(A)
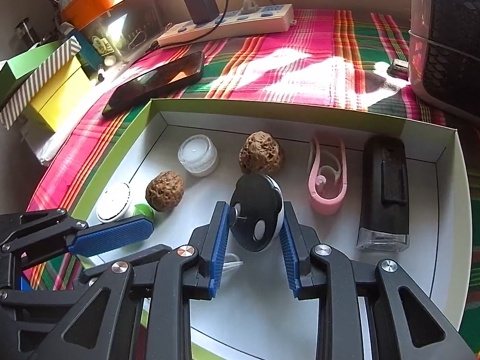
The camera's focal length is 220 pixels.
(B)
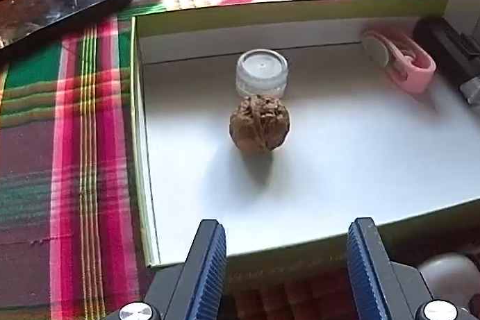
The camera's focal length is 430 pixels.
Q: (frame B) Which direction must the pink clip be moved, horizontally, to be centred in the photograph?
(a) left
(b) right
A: a
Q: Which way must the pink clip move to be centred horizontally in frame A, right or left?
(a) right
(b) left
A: b
